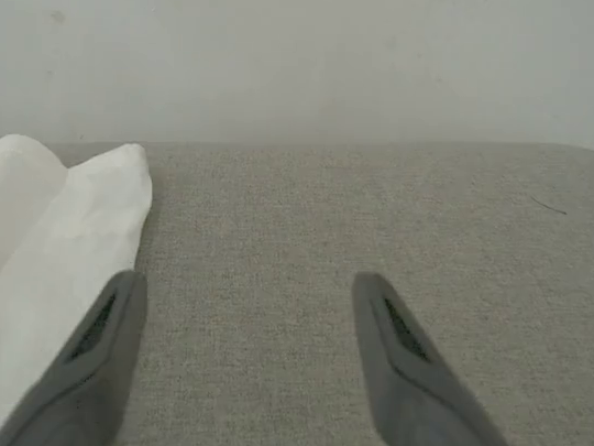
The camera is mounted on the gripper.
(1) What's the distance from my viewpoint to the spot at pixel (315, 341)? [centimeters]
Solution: 22.3cm
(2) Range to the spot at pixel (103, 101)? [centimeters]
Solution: 46.0cm
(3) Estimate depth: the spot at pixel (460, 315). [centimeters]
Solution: 24.4cm
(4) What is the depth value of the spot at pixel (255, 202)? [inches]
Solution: 11.8in
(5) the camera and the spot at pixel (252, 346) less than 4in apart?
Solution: no
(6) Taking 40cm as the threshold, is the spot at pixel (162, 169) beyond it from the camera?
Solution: no
